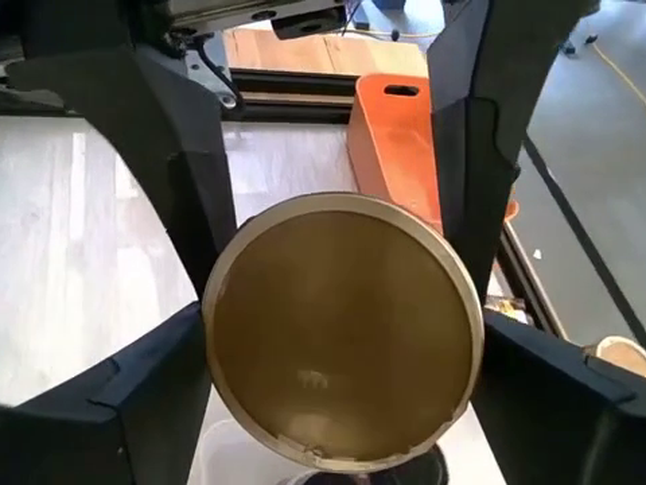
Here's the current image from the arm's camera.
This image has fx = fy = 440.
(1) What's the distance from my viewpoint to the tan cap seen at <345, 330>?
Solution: About 9.4cm from the camera.
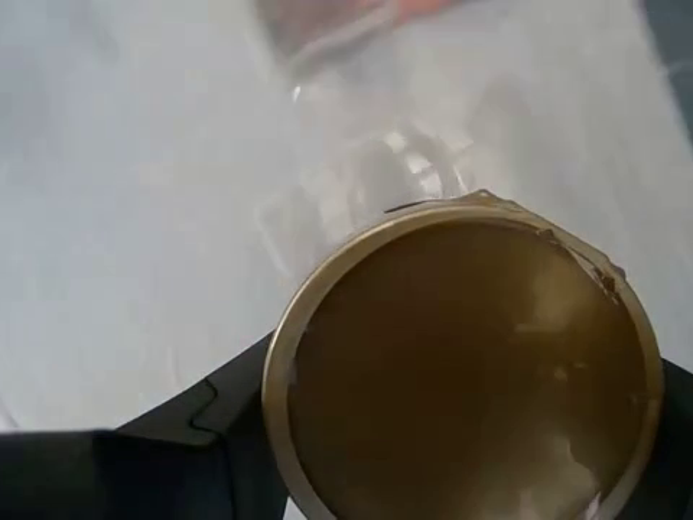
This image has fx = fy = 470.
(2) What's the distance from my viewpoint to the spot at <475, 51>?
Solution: About 21.9cm from the camera.
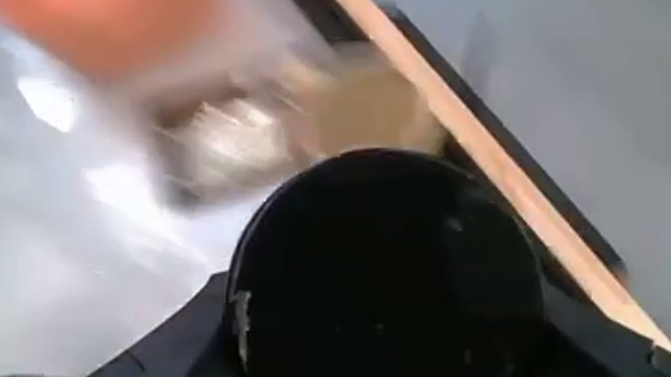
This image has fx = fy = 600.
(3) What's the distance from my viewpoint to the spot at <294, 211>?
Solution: About 8.8cm from the camera.
